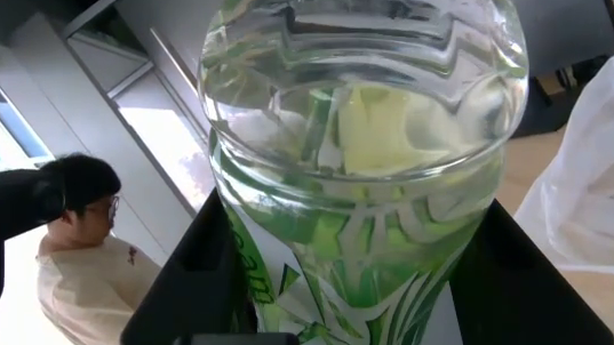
<question>How far off is the point at [613, 230] from whoever took this picture?</question>
<answer>40.2 cm</answer>
<question>depth from camera for the point at [579, 176]</question>
<answer>47.7 cm</answer>
<question>closest to cam between the point at [606, 288] and the point at [579, 221]?</question>
<answer>the point at [606, 288]</answer>
<question>Let me know the depth of the point at [611, 23].</question>
<answer>61.1 cm</answer>
<question>What's the camera depth reading for the point at [535, 154]?</question>
<answer>71.6 cm</answer>
<question>How far into the scene is the point at [595, 184], counting from the camera?</question>
<answer>47.9 cm</answer>
